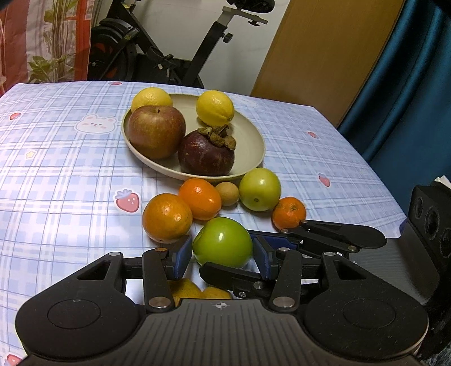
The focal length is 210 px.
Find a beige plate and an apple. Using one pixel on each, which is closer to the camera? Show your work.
Beige plate: pixel (249, 153), depth ≈ 28.3 cm
Apple: pixel (260, 189), depth ≈ 20.6 cm
Depths: 20.6 < 28.3
Closer: apple
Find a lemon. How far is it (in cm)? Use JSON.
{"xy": [215, 109], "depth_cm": 27.7}
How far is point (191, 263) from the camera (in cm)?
17.2
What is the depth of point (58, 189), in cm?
17.2
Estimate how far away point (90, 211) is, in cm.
17.1
